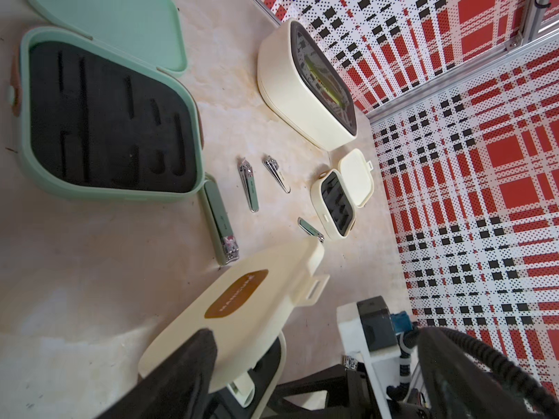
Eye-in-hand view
- How far left or right should I steer the arm to line up with the lid near (355, 169), in centimetres?
- Should be 9.2cm to the right.
- Tell me the sideways offset of the green-handled clipper near (225, 243) relative to the end effector. Use centimetres.
- Roughly 8.5cm to the left for the green-handled clipper near (225, 243).
- Shift needed to aim at the mint green case near (129, 31), excluding any forward motion, in centimetres?
- The offset is 16.0cm to the left and 12.4cm up.
- How far from the camera would you say the lid near (355, 169) is, in centimetres?
- The lid near (355, 169) sits about 51.6cm away.
- Along the gripper's axis, how far is the green-handled clipper near (225, 243) ahead of the jaws, in centimetres?
- Estimated 12.4cm.
